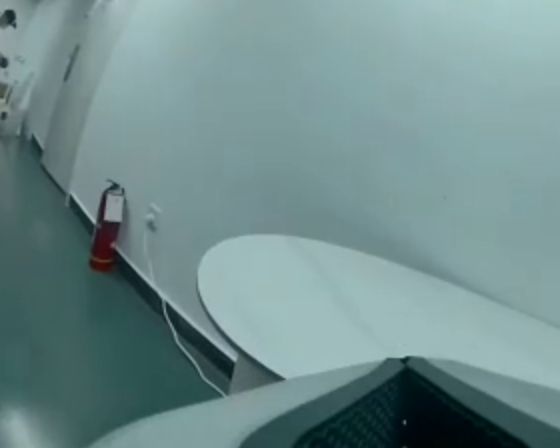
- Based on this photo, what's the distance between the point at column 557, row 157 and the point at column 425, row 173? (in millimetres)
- 389 mm
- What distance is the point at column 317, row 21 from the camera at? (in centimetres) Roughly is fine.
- 106 cm
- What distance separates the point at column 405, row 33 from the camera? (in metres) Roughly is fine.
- 0.84 m
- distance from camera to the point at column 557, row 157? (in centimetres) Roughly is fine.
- 56 cm
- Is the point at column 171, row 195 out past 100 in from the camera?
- no
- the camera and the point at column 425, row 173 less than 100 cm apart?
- yes
